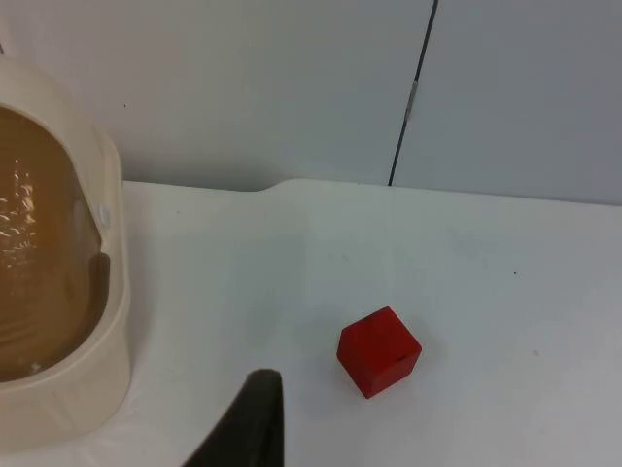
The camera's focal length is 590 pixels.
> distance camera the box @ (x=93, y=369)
414 mm.
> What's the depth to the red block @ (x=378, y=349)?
499 mm.
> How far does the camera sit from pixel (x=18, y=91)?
366 mm.
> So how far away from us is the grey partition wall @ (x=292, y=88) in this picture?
595 mm.
